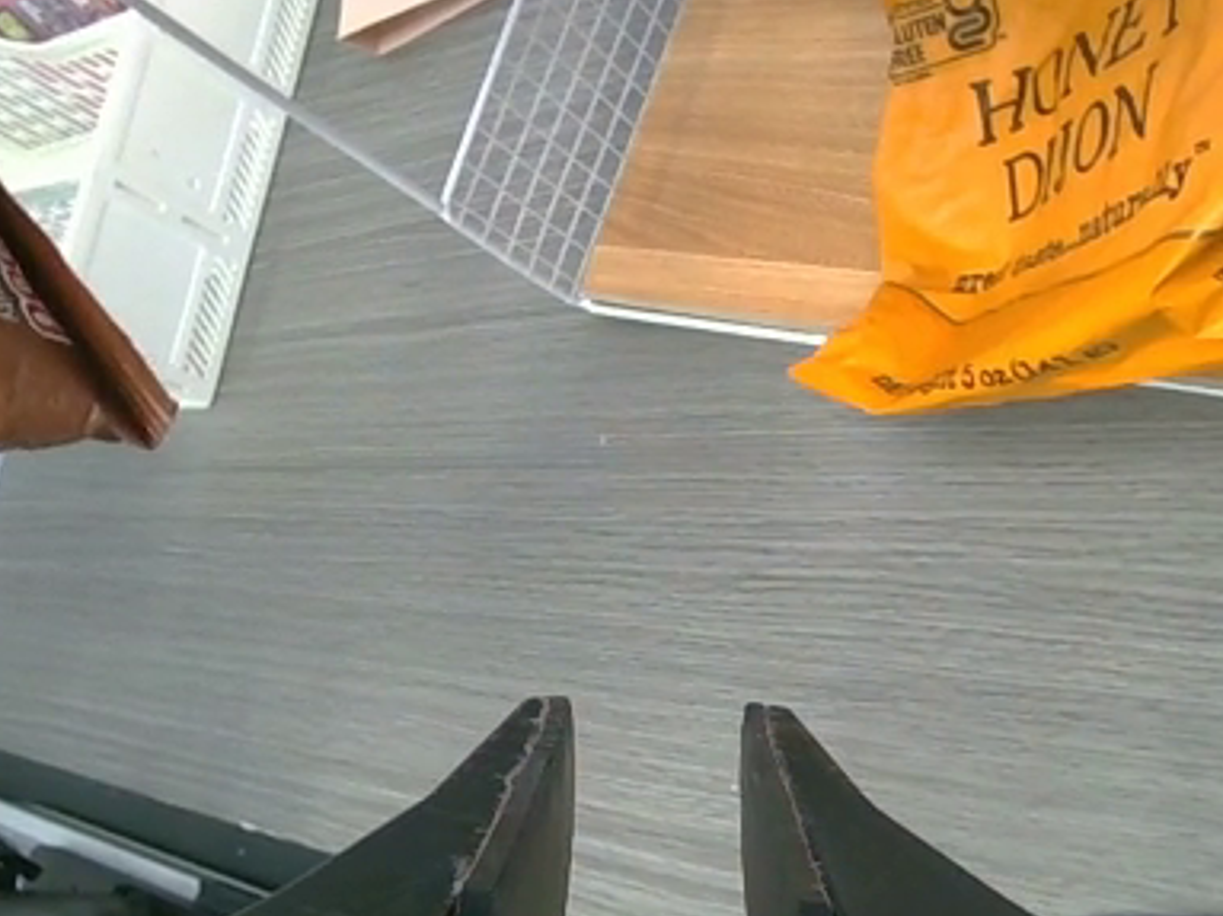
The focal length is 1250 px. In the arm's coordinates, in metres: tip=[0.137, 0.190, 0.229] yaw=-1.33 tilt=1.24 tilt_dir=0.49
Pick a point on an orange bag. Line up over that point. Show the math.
Orange bag: at (1084, 132)
Spot straight below the gripper: (1164, 863)
Gap right in the image: about 0.018 m (as if seen from straight overhead; perspective puts the point's pixel left of the landing spot)
Gap up in the image: about 0.167 m
Image right, in the arm's axes = (cos(yaw), sin(yaw)) = (cos(-1.33), sin(-1.33)) = (0.238, -0.971)
Image up, in the arm's axes = (-sin(yaw), cos(yaw)) = (0.971, 0.238)
Move = gap right * image right + gap up * image up = 0.018 * (0.238, -0.971) + 0.167 * (0.971, 0.238) = (0.166, 0.022) m
Goal = tip + move = (0.137, 0.190) + (0.166, 0.022) = (0.303, 0.212) m
Distance to move = sqrt(0.166^2 + 0.022^2) = 0.167 m
Lined up before moving (within 0.02 m)? 0.167 >= 0.02, so no
